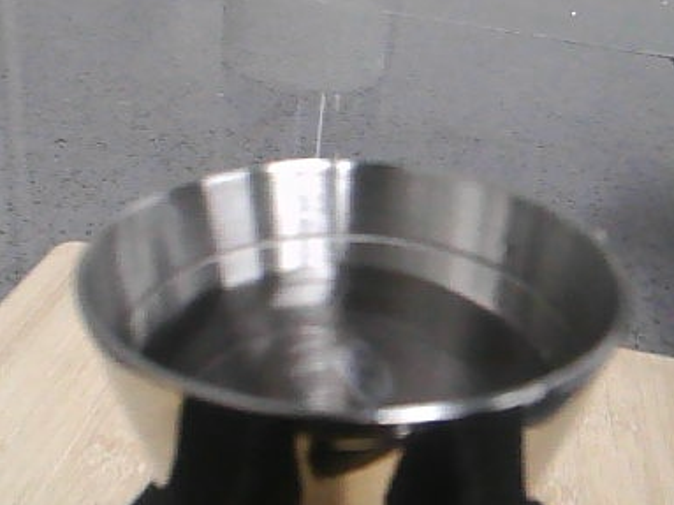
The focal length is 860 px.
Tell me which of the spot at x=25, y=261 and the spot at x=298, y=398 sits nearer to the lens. spot at x=298, y=398
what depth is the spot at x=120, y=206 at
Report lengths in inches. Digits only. 15.8
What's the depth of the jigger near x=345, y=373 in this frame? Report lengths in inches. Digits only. 3.6
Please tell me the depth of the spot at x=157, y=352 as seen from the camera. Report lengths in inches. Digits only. 3.3
